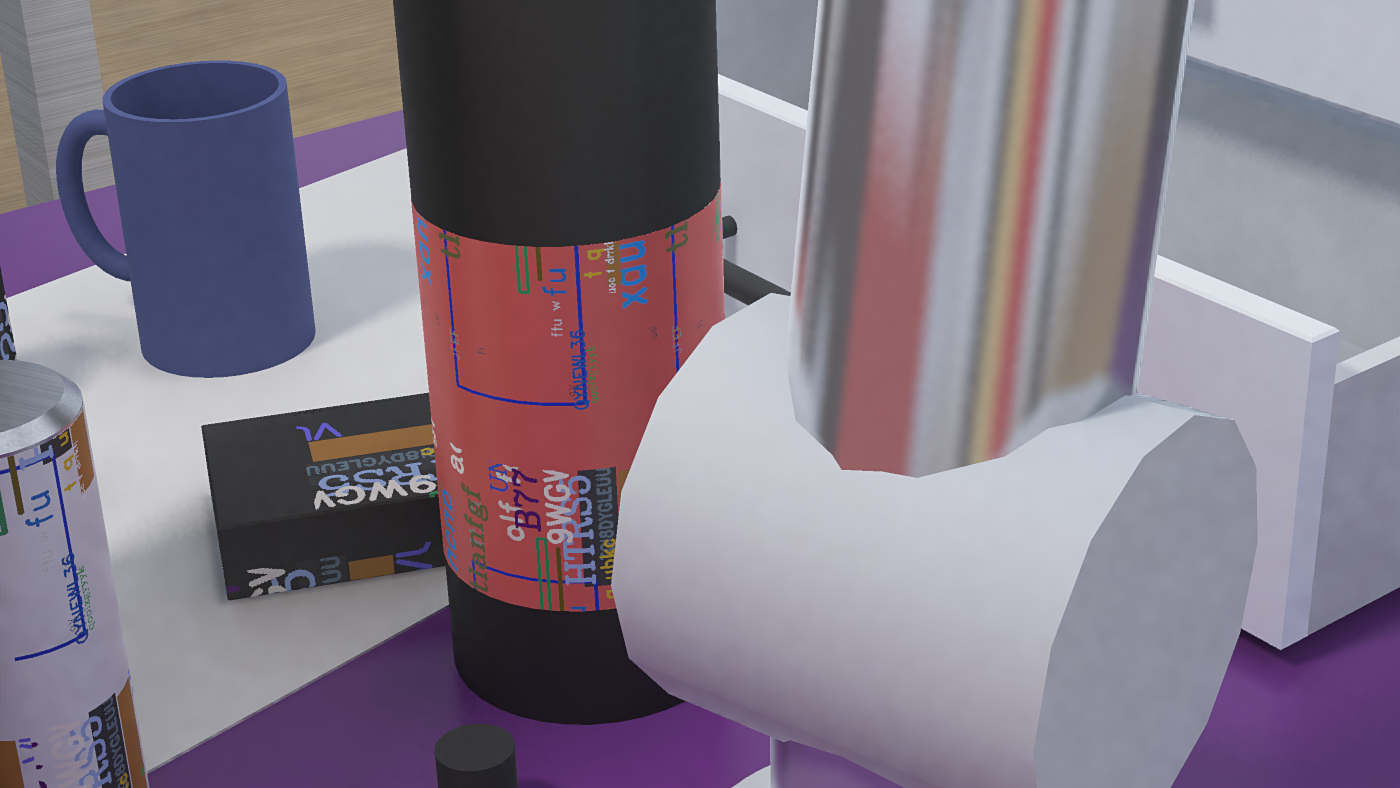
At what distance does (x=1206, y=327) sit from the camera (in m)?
0.68

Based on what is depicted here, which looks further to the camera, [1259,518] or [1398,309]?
[1398,309]

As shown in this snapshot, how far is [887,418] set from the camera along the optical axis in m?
0.48

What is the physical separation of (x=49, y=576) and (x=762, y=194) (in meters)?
0.34

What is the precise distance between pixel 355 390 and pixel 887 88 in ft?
1.52

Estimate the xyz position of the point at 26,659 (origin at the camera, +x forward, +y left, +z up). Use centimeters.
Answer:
(59.7, 17.5, -6.9)

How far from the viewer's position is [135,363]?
0.91m

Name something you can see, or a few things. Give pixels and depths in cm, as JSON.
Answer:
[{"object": "box", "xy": [325, 495], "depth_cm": 75.7}]

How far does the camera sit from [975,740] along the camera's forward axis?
0.47m

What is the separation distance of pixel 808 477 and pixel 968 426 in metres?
0.04

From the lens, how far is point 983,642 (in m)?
0.46

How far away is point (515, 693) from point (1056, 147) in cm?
30.0

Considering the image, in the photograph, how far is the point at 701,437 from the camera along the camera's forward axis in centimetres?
50.5

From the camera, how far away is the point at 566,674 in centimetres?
67.9

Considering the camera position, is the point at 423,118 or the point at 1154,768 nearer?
the point at 1154,768

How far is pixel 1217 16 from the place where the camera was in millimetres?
825

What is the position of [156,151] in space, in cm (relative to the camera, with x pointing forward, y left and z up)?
(85.8, 20.2, 9.0)

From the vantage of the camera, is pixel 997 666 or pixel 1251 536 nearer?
pixel 997 666
